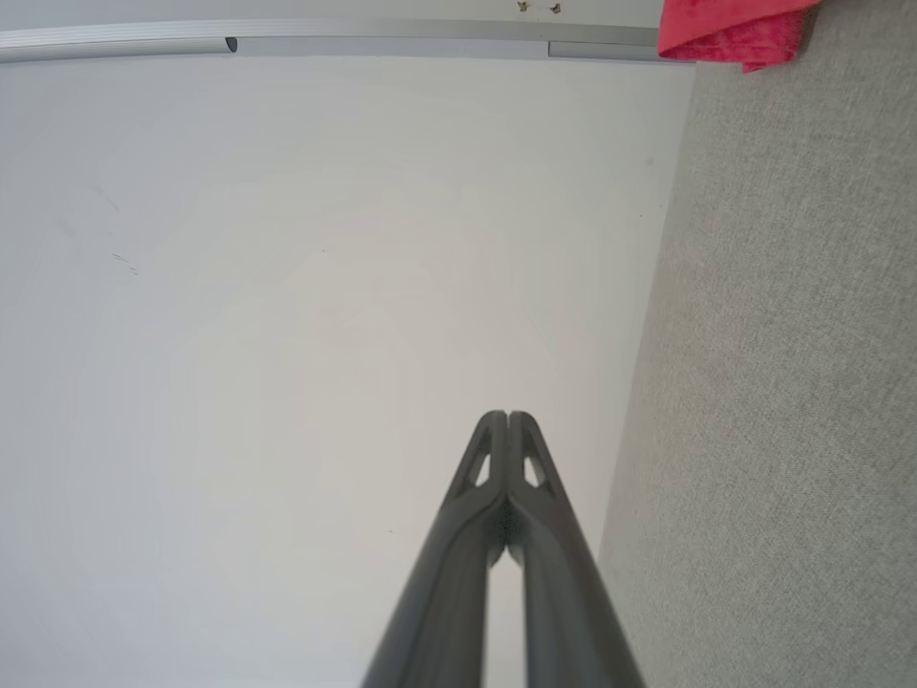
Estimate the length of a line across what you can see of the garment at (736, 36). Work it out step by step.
True size ≈ 6.5 cm
Edges: (658, 36), (801, 36)
Apparent size = 801 - 658 = 143 px
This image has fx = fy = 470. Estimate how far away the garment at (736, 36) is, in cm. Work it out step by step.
Depth = focal length * true size / apparent size = 470 * 6.5 / 143 = 21.4 cm
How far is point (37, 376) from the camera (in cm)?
59.5
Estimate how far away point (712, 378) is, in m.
0.259
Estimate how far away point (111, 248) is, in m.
0.538
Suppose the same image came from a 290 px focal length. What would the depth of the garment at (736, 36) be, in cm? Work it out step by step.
Depth = focal length * true size / apparent size = 290 * 6.5 / 143 = 13.2 cm
